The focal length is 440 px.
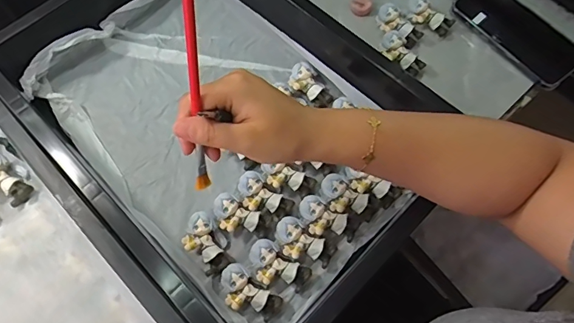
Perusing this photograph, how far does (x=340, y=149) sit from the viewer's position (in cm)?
31.9

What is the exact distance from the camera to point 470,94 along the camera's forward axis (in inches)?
21.86

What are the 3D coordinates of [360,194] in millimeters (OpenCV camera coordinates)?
(76, 34, 462)

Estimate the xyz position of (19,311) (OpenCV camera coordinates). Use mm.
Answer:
(-244, 137, 389)

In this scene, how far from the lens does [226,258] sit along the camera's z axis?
439 millimetres

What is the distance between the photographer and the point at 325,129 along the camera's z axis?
312 mm

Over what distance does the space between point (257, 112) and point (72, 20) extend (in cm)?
38.4

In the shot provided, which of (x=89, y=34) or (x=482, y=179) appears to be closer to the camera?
(x=482, y=179)

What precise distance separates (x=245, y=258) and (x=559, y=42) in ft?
1.59

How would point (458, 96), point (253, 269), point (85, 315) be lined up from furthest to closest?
point (458, 96) > point (253, 269) > point (85, 315)

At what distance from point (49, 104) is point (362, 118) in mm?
386

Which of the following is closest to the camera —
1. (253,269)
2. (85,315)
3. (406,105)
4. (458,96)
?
(85,315)

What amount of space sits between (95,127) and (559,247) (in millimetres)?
472

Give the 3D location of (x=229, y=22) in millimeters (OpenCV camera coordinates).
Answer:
(-76, -183, 565)

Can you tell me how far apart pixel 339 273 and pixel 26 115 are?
1.146 feet

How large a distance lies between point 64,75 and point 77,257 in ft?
0.80

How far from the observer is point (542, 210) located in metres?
0.34

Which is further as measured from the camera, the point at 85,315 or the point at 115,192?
the point at 115,192

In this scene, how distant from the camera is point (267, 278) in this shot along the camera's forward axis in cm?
42.7

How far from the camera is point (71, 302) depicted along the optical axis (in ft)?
1.30

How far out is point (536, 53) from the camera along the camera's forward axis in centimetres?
61.0

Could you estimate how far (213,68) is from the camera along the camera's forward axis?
21.44 inches

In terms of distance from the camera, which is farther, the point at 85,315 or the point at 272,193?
the point at 272,193
